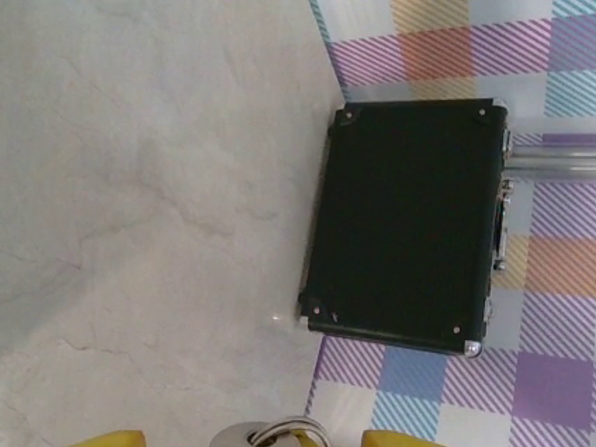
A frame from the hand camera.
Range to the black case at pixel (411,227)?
About 25.8 inches from the camera.
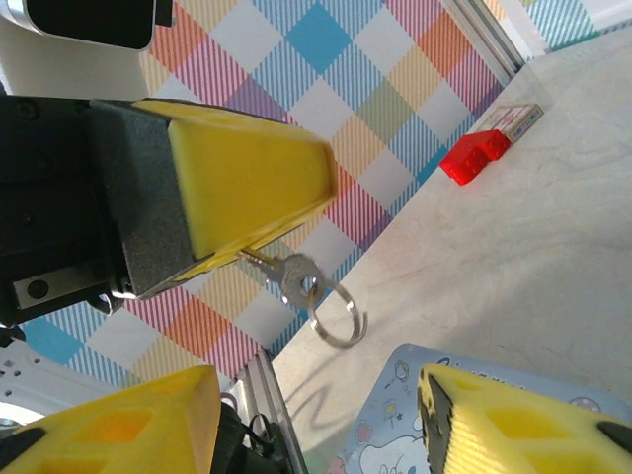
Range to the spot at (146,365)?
About 27.0 inches from the camera.
